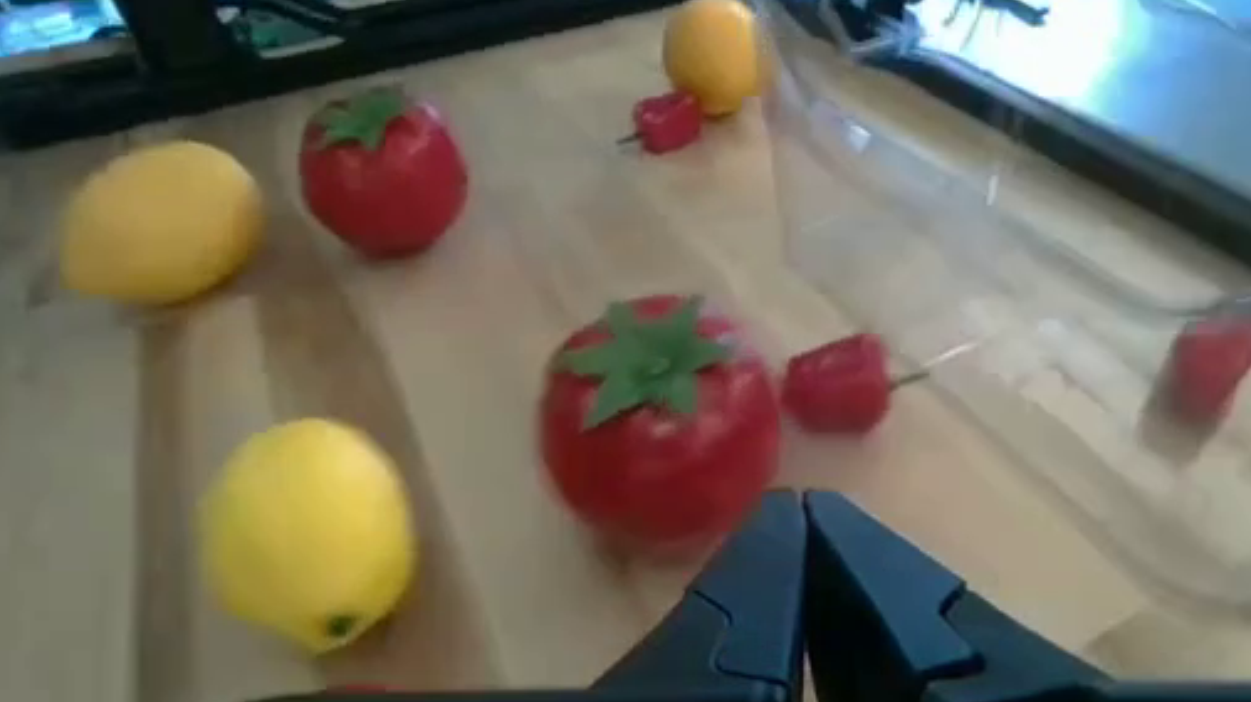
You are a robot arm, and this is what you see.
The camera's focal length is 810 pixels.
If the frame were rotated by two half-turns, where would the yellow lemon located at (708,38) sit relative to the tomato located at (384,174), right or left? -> right
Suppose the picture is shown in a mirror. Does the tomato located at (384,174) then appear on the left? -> no
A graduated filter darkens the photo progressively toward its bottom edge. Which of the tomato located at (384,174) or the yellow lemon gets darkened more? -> the tomato
